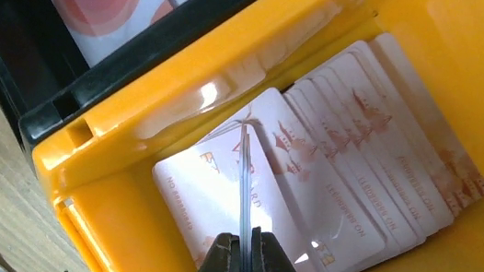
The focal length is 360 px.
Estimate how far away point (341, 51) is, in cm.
15.9
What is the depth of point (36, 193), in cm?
19.6
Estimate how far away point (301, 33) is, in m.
0.119
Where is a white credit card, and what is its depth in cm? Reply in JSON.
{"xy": [329, 217], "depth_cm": 15.8}
